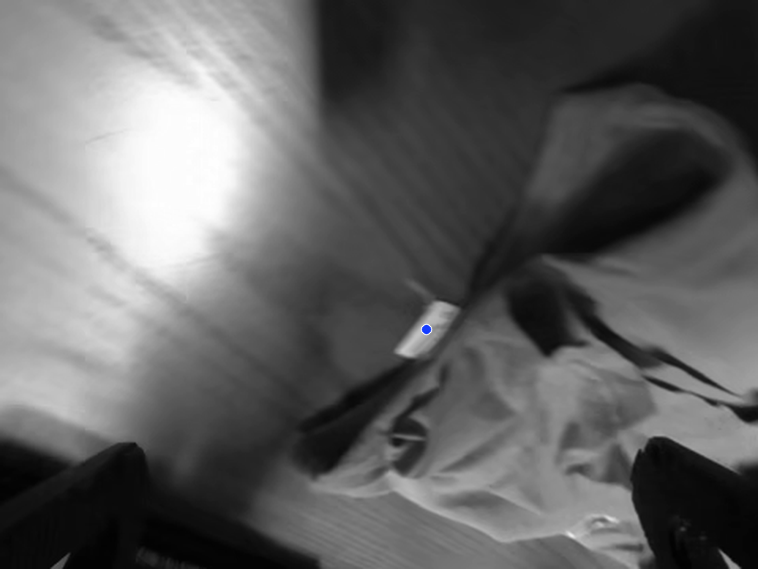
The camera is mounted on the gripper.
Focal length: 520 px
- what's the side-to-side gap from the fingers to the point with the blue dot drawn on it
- right: 1.5 cm
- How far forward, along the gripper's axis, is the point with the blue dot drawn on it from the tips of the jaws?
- about 11.2 cm
